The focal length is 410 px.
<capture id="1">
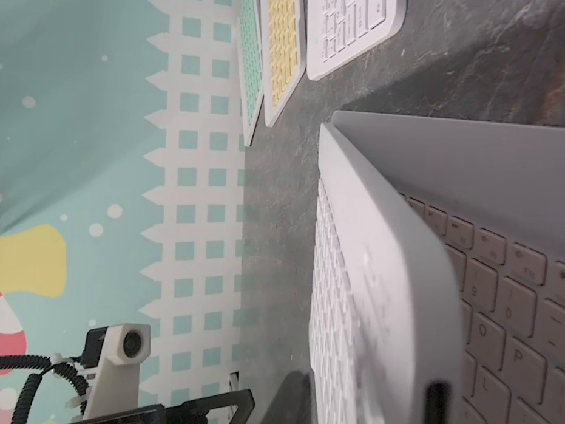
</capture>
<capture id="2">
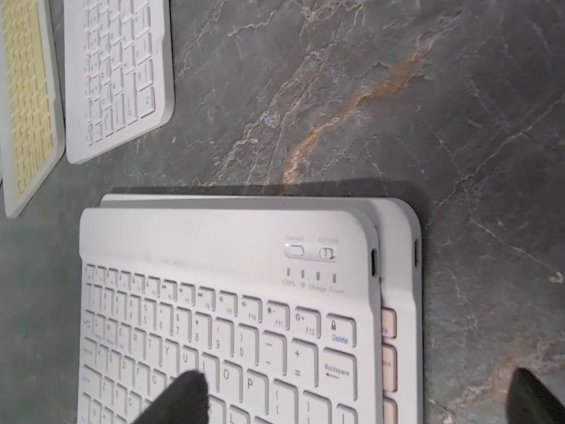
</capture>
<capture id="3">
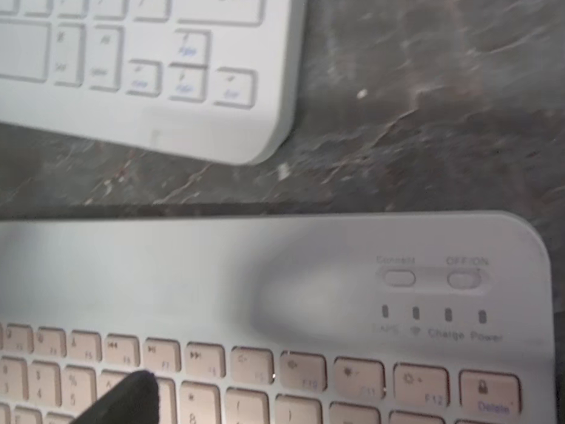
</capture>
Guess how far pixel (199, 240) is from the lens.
0.139 metres.
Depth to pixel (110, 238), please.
0.156 metres.
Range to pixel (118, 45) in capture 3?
0.140 metres.
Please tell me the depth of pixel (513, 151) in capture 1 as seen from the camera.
0.127 metres.
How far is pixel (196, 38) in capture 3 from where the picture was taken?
0.124 metres.
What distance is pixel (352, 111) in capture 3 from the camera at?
0.113 metres.
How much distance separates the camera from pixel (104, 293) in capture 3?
0.159 metres.
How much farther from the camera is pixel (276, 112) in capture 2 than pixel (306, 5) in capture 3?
0.080 metres.
